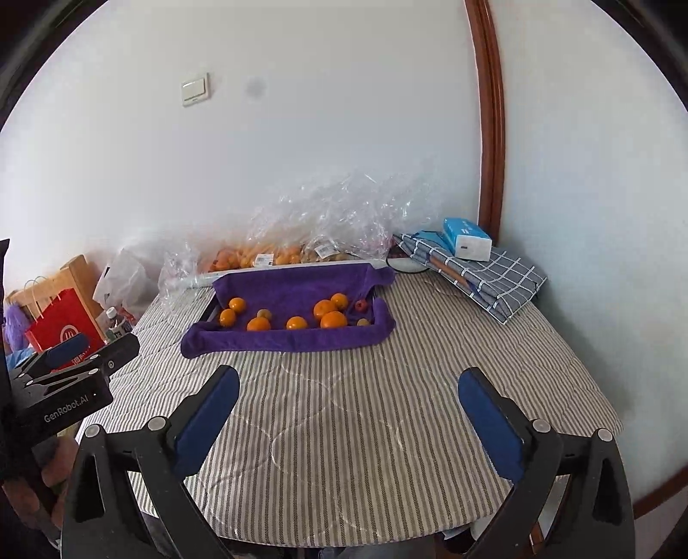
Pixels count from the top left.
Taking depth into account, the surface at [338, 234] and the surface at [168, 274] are 43.1 centimeters apart.
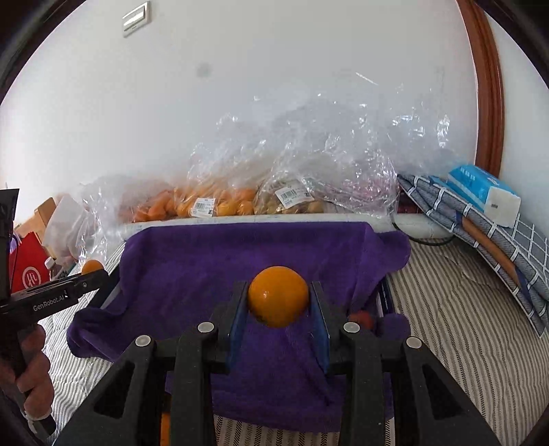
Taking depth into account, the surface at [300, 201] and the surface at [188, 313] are 21.6 centimeters apart.
